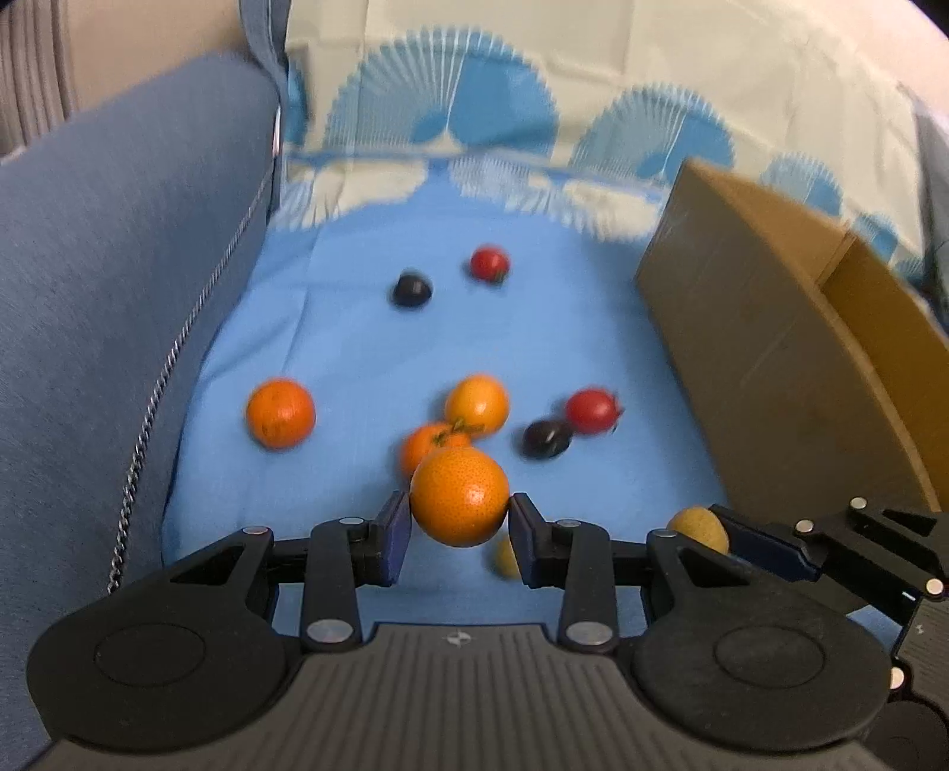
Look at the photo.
required jaw opening for the dark fruit at pixel <548, 437> = 2.9 cm
Euclidean the dark fruit at pixel <548, 437>–the orange at pixel <459, 493> = 11.7 cm
camera-to-blue cloth at pixel <120, 212> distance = 15.9 cm
est. distance the blue cloth at pixel <120, 212> to the brown cardboard box at pixel <812, 368> = 37.8 cm
